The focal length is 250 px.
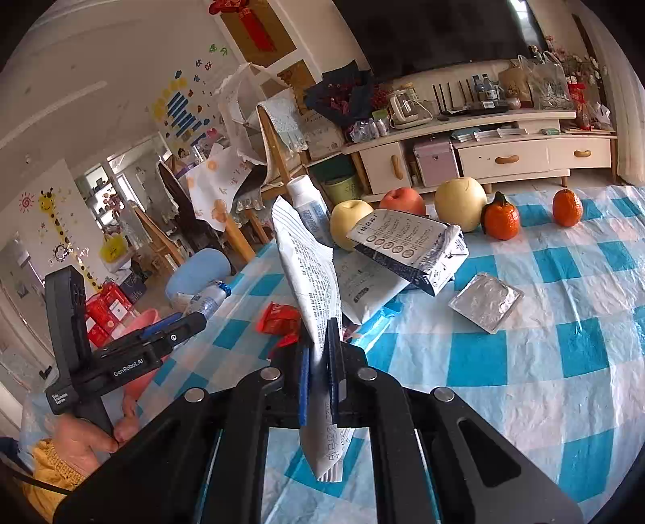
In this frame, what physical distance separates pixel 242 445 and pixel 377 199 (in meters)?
1.51

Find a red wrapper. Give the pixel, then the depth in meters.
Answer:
(278, 319), 0.308 meters

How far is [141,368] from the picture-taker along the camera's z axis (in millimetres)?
132

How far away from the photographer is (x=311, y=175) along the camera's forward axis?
64.13 inches

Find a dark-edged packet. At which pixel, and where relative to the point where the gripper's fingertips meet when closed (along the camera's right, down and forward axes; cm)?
[407,250], offset (7.8, -4.8, 8.2)

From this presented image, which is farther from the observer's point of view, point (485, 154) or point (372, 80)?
point (372, 80)

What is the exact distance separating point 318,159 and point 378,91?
23.94 inches

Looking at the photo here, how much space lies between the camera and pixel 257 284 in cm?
44.9

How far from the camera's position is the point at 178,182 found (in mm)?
1285

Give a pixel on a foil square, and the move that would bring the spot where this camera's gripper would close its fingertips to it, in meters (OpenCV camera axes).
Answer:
(486,300), offset (0.165, 0.001, 0.073)

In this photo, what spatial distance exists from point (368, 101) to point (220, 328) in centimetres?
142.9

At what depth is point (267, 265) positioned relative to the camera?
19.38 inches

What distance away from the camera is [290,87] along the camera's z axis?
1422 millimetres

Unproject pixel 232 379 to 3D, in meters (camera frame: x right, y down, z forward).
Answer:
(-0.110, 0.148, 0.277)

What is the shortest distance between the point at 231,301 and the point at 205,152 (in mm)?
1320

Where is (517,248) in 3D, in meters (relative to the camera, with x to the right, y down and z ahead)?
(0.250, -0.019, 0.238)

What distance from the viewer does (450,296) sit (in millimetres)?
242

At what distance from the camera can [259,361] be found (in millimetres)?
286

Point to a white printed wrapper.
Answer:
(311, 266)

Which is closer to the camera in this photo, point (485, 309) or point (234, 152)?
point (485, 309)

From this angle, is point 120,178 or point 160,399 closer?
point 160,399

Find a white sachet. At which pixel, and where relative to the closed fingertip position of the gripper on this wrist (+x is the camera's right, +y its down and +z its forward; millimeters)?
[363,290], offset (44, -9, 117)
